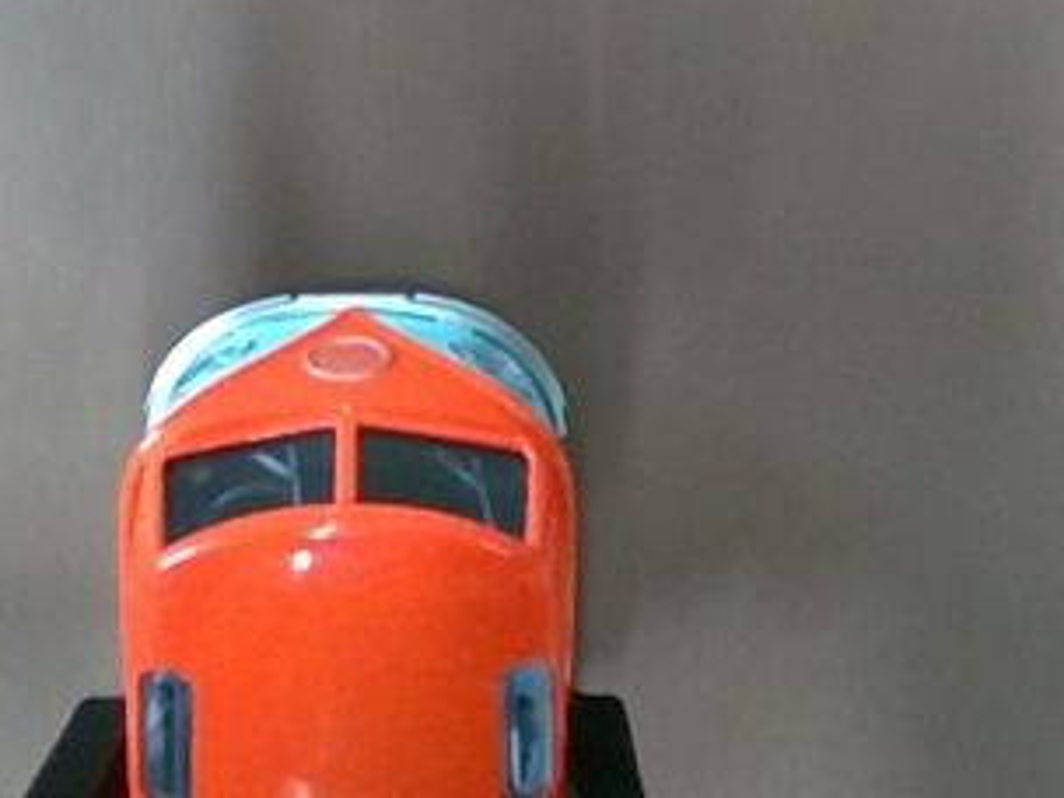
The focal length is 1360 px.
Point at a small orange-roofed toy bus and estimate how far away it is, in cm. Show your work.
Pixel: (344, 481)
Endpoints: (128, 688), (569, 684)
Apparent size = √((569 − 128)² + (688 − 684)²) = 441 px
Physical size ≈ 4.2 cm
Depth = focal length × physical size ÷ apparent size = 1360 × 4.2 ÷ 441 = 13.0 cm
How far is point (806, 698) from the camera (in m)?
0.184
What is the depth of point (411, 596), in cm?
12.4
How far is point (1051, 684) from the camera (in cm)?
18.7
